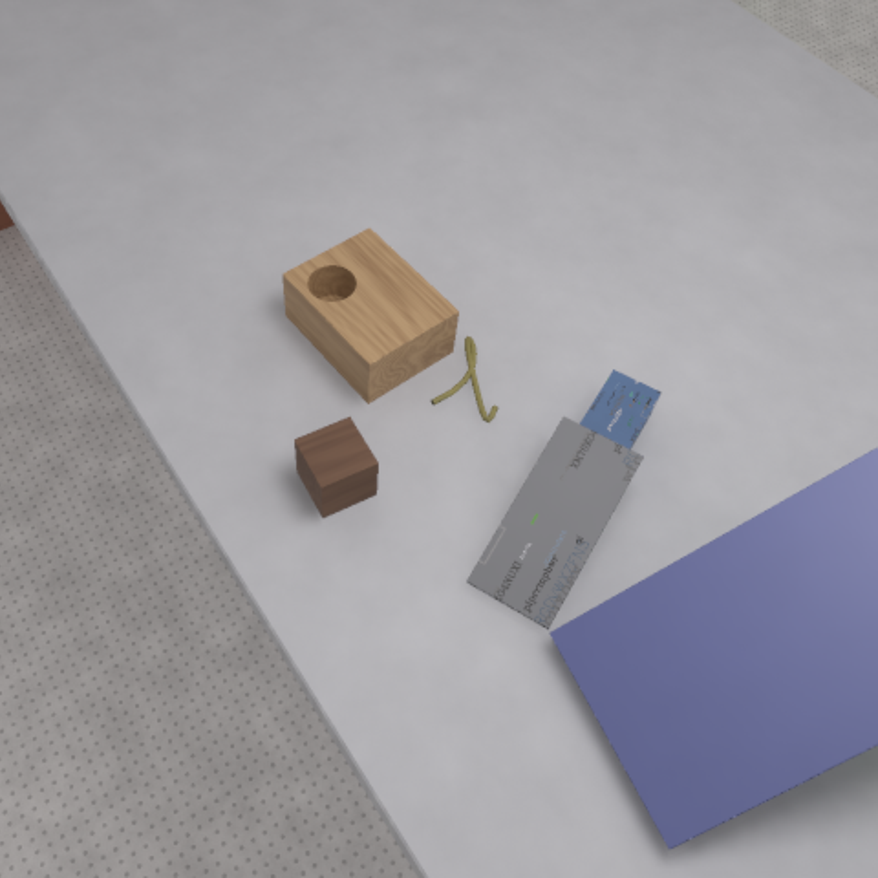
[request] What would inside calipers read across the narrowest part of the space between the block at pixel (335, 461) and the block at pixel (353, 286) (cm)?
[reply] 4.9 cm.
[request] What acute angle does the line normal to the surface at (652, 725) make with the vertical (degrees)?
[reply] 27°.
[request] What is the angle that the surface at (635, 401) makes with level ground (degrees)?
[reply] 0°.
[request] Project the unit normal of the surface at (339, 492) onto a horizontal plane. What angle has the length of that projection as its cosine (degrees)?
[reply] 0°.
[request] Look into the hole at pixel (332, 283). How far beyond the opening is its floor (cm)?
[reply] 3.9 cm.
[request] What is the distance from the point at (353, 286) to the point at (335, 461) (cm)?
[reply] 18.8 cm.
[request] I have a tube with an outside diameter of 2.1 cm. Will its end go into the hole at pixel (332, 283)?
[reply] Yes.
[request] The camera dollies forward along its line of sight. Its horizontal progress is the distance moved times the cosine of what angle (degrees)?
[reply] 56°.
